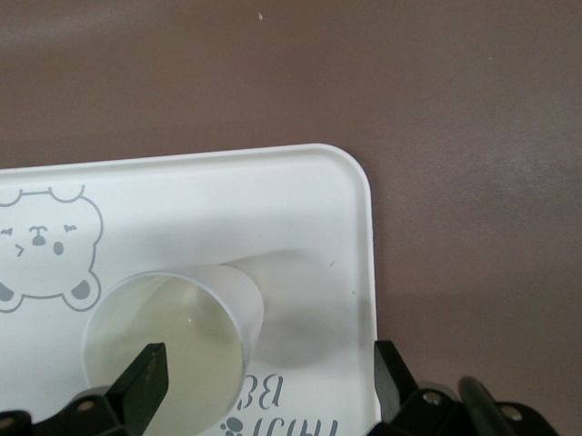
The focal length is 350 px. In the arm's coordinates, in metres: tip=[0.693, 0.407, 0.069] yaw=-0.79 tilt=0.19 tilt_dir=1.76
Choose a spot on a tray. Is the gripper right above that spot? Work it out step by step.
Tray: pixel (282, 213)
Going straight down, the gripper lands at: (291, 310)
Gap right in the image ≈ -0.005 m
Gap up in the image ≈ 0.062 m
Image right, in the arm's axes = (cos(yaw), sin(yaw)) = (cos(-0.79), sin(-0.79)) = (0.704, -0.710)
Image up, in the arm's axes = (-sin(yaw), cos(yaw)) = (0.710, 0.704)
Move = gap right × image right + gap up × image up = -0.005 × (0.704, -0.710) + 0.062 × (0.710, 0.704) = (0.040, 0.047) m
Target = tip + move = (0.693, 0.407) + (0.040, 0.047) = (0.733, 0.454) m
Distance to move = √(0.040² + 0.047²) = 0.062 m
Lined up (within 0.02 m)? 0.062 ≥ 0.02, so no
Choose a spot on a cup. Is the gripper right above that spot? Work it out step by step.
Cup: pixel (203, 311)
Going straight down, the gripper lands at: (291, 310)
Gap right in the image ≈ -0.059 m
Gap up in the image ≈ -0.002 m
Image right, in the arm's axes = (cos(yaw), sin(yaw)) = (cos(-0.79), sin(-0.79)) = (0.704, -0.710)
Image up, in the arm's axes = (-sin(yaw), cos(yaw)) = (0.710, 0.704)
Move = gap right × image right + gap up × image up = -0.059 × (0.704, -0.710) + (-0.002) × (0.710, 0.704) = (-0.043, 0.040) m
Target = tip + move = (0.693, 0.407) + (-0.043, 0.040) = (0.650, 0.447) m
Distance to move = √((-0.043)² + 0.040²) = 0.059 m
Lined up (within 0.02 m)? 0.059 ≥ 0.02, so no
